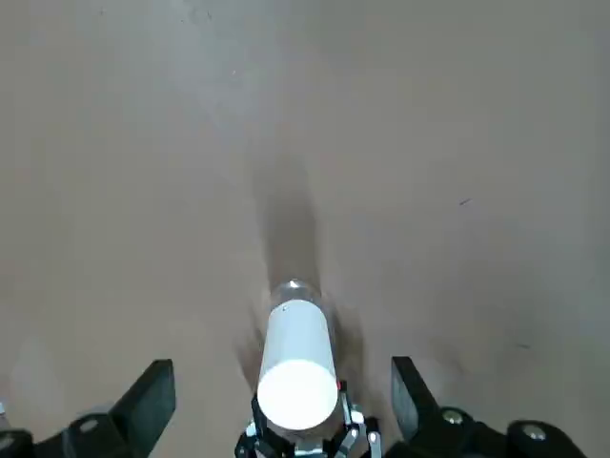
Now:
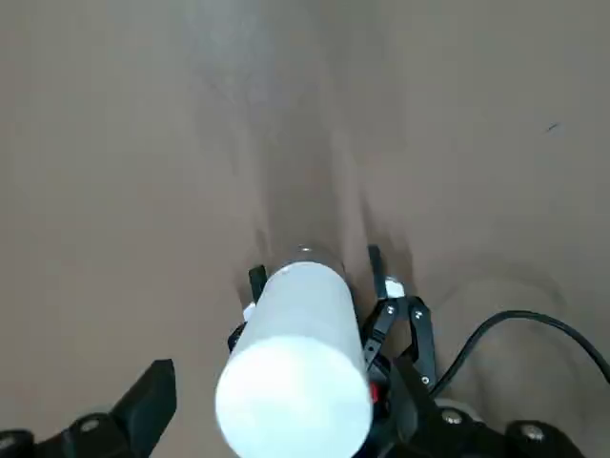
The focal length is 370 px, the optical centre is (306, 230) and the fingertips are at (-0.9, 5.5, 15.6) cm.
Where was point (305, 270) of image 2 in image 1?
[297, 307]
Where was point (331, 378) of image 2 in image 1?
[324, 387]
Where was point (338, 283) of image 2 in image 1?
[321, 317]
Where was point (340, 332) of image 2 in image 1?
[327, 357]
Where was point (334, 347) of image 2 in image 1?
[325, 369]
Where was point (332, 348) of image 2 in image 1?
[324, 372]
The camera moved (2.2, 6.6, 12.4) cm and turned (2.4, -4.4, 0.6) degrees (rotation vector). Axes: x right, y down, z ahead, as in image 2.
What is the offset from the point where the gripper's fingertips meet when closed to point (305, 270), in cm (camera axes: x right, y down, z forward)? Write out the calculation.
Match in image 1: (297, 307)
Lens distortion: small
Corrected for the turn = (297, 307) rotated by (-2.4, 4.4, -0.6) degrees = (326, 323)
Disparity in y = 323 - 270 = 53 px
Pixels from centre = 323 - 230 = 93 px
Depth = (focal length * move down - pixels from centre * move ahead) / disparity = (370 * 6.6 - 93 * 12.4) / 53 = (2442 - 1153.2) / 53 = 1288.8 / 53 = 24.3 cm
Right of the camera = (x - centre x) * depth / focal length = (305 - 306) * 24.3 / 370 = -0.1 cm
Down from the camera = (y - centre y) * depth / focal length = (270 - 230) * 24.3 / 370 = 2.6 cm
From the fingertips = (right, down, depth) - fingertips = (-0.1, 2.6, 24.3) - (-0.9, 5.5, 15.6) = (0.8, -2.9, 8.7) cm
Between the fingers? no
